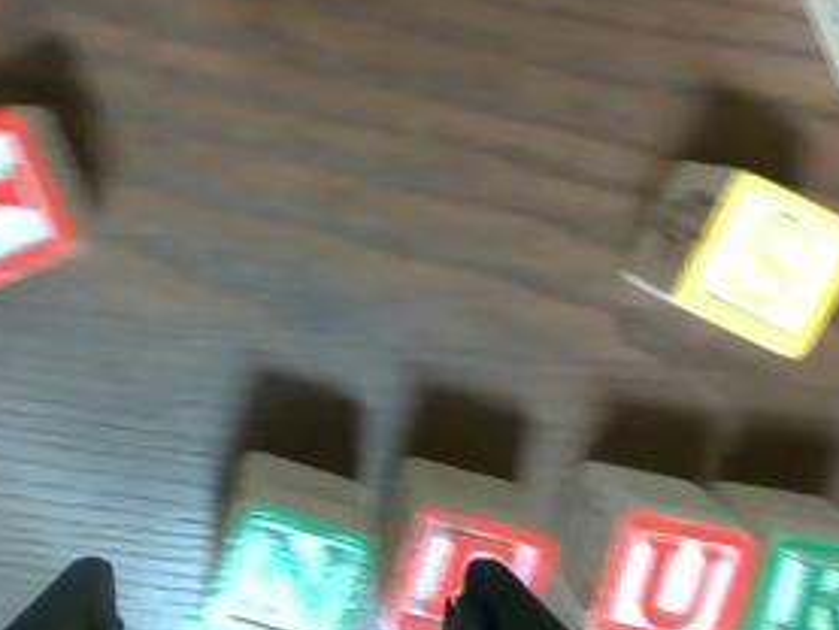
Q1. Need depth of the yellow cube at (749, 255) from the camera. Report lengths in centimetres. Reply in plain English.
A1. The yellow cube at (749, 255) has a depth from the camera of 20 cm.

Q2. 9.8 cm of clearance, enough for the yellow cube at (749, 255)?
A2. yes

